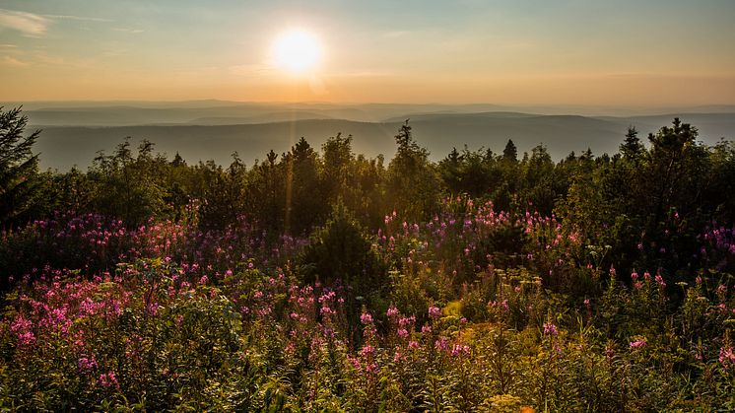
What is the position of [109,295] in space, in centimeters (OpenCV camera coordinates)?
(-368, 127, 630)

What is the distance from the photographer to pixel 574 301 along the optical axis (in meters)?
6.96

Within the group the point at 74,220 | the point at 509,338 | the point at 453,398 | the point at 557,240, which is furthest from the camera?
the point at 74,220

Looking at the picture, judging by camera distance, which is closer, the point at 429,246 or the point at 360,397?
the point at 360,397

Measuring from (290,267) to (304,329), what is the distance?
3.81 m

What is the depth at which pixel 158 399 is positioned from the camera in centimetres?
415

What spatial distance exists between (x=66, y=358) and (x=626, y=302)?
696 centimetres

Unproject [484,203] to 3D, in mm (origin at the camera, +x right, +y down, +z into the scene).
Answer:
(3489, -88, 13188)

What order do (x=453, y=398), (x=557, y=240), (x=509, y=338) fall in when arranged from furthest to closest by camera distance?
(x=557, y=240) → (x=509, y=338) → (x=453, y=398)

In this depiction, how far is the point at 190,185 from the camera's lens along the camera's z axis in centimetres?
1841

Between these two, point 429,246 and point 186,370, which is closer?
point 186,370

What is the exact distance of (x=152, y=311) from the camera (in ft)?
16.5

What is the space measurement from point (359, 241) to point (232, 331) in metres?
4.92

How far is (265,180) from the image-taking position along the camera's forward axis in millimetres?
13984

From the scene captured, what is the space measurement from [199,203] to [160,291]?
1001 cm

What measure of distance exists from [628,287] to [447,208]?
621 cm

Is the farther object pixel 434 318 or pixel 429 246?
pixel 429 246

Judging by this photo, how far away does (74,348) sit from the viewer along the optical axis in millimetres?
4785

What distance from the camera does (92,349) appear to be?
15.4 ft

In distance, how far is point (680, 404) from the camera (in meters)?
3.99

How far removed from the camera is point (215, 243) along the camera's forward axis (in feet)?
36.0

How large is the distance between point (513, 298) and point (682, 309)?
7.10 feet

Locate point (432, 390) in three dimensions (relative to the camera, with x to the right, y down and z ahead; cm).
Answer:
(62, 178, 426)
